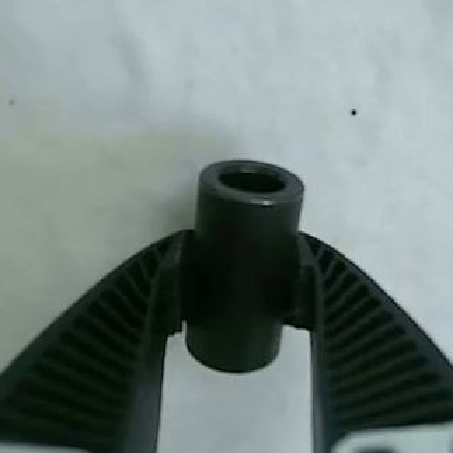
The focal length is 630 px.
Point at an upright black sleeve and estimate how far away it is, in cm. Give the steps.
Location: (248, 227)
Endpoints: (236, 372), (252, 161)
Apparent size = sqrt((252 - 236)**2 + (372 - 161)**2) = 212 px
Real size ~ 4.1 cm
Distance = focal length * real size / apparent size = 630 * 4.1 / 212 = 12.2 cm
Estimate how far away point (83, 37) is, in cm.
12.3
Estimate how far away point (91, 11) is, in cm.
12.2
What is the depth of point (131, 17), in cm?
12.2
